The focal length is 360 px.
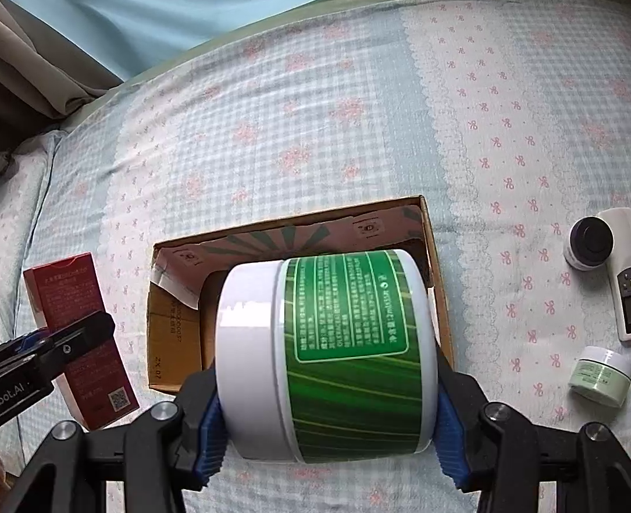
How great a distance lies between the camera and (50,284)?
16.9 centimetres

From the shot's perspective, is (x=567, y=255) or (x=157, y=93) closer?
(x=567, y=255)

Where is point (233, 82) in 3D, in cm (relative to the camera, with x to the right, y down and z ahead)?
(-15.5, -32.2, 59.9)

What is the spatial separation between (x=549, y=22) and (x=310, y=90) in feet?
1.49

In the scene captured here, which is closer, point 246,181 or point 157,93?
point 246,181

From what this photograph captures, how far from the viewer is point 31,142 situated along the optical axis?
2.542 ft

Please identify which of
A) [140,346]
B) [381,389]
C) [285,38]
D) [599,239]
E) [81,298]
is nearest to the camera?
[381,389]

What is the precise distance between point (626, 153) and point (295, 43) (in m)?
0.58

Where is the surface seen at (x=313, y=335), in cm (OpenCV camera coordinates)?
(-0.1, 1.9, 8.5)

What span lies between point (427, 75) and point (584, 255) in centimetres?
34.2

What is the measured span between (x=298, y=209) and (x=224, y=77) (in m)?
0.35

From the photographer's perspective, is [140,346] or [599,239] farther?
[140,346]

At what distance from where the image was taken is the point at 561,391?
0.989 ft

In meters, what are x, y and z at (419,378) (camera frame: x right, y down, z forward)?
(0.025, 0.030, 0.080)

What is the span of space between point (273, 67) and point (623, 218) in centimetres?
59.8

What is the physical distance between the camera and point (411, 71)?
1.579ft

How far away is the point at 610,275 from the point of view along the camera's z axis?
1.007 ft

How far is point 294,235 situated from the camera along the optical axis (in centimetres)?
37.9

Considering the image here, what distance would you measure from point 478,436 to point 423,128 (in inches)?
17.66

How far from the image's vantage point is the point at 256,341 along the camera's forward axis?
0.09 meters

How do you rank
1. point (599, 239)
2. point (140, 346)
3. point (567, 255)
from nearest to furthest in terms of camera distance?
point (599, 239) → point (567, 255) → point (140, 346)

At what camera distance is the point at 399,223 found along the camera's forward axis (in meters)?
0.36

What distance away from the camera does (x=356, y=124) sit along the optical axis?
48.0 cm
